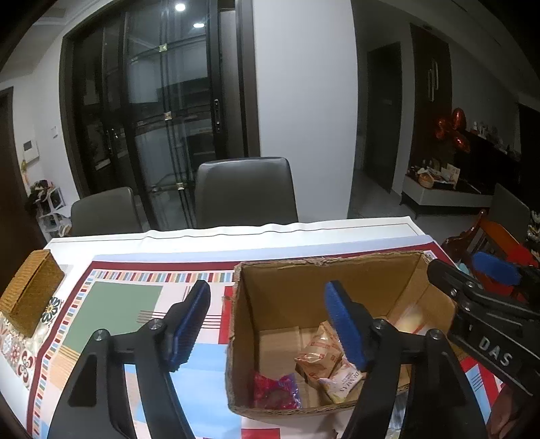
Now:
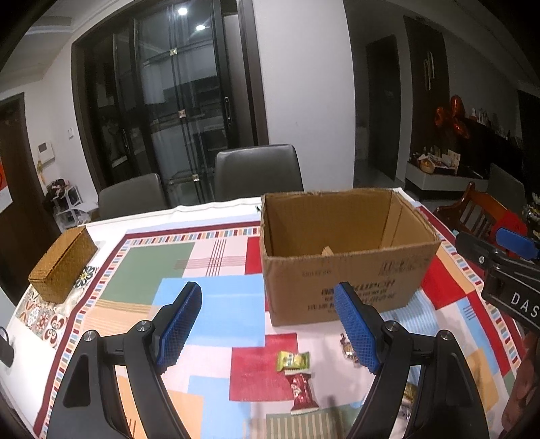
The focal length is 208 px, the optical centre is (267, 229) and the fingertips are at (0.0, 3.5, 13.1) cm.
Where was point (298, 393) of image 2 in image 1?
out of view
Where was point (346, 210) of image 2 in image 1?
[357, 279]
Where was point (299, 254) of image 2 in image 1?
[289, 326]
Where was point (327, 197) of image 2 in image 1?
[334, 266]
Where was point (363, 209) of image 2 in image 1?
[380, 275]
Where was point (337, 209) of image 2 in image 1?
[345, 278]
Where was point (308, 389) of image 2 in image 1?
out of view
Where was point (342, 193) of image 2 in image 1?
[356, 260]
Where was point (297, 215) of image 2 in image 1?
[288, 286]
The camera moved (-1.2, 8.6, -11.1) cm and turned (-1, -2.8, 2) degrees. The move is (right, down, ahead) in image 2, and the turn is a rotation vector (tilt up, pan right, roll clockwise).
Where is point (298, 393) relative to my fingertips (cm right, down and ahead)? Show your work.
In image 1: out of view, so can't triangulate
Depth by eye ≈ 19.2 cm
Right of the camera ≈ 3.7 cm
Down from the camera ≈ 19.8 cm
From the fingertips = (right, down, depth) − fingertips = (3.7, 19.8, 19.2) − (0.0, 3.5, 13.1) = (3.7, 16.3, 6.1) cm
Between the fingers? no
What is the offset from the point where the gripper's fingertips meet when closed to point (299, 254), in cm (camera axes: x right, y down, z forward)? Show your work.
In image 1: (289, 326)
Lens distortion: too large to triangulate
Depth by eye ≈ 39.2 cm
Right of the camera = (x − centre x) × depth ÷ focal length = (299 − 267) × 39.2 ÷ 208 = 6.0 cm
Down from the camera = (y − centre y) × depth ÷ focal length = (254 − 229) × 39.2 ÷ 208 = 4.7 cm
From the fingertips = (right, down, depth) − fingertips = (6.0, 4.7, 39.2) − (0.0, 3.5, 13.1) = (6.0, 1.2, 26.1) cm
Between the fingers? no
